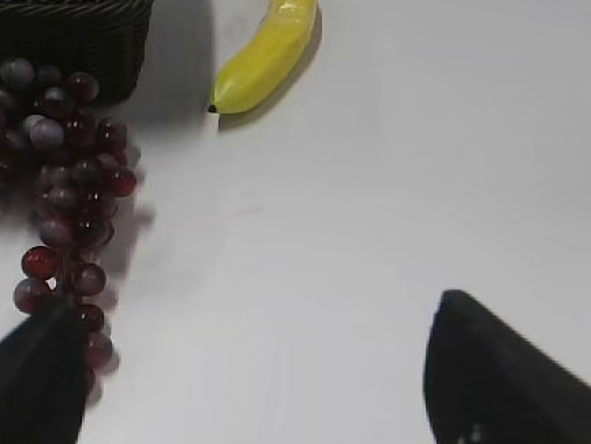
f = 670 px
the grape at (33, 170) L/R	left
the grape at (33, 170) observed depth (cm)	37
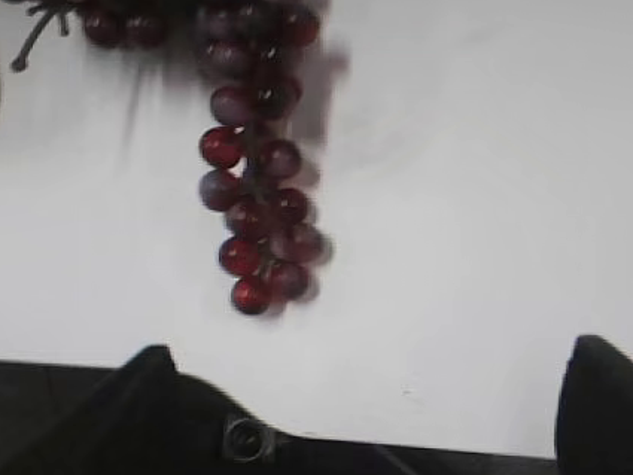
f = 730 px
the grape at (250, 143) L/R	left
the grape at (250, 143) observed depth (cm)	30
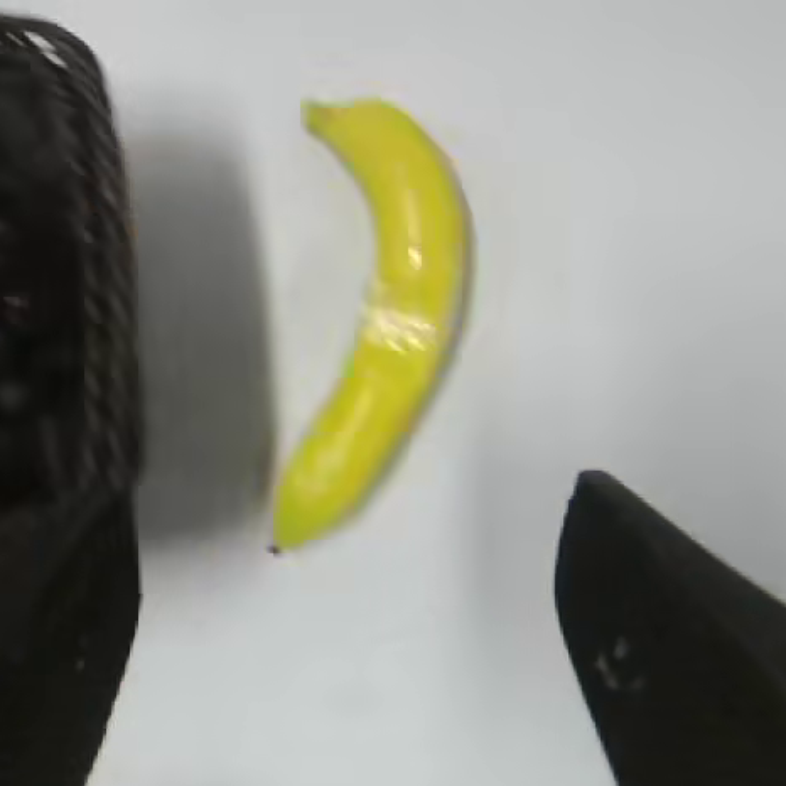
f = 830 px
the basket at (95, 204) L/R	left
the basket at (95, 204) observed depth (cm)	25
